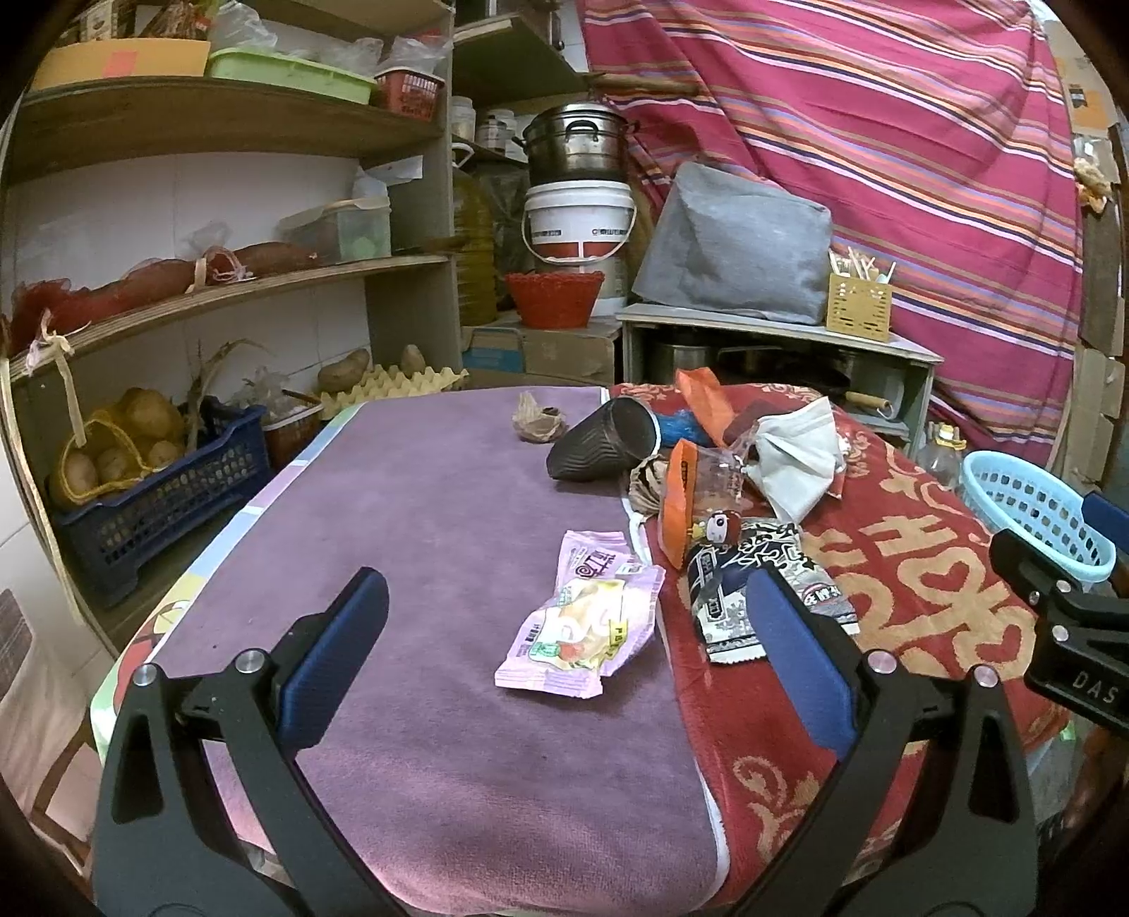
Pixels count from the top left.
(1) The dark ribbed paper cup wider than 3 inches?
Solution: No
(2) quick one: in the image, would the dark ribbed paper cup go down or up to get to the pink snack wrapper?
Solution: down
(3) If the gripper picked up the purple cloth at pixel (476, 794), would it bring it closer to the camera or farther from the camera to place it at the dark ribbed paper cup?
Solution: farther
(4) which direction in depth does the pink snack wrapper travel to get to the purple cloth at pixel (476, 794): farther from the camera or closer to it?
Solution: closer
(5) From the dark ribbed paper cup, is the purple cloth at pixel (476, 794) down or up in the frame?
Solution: down
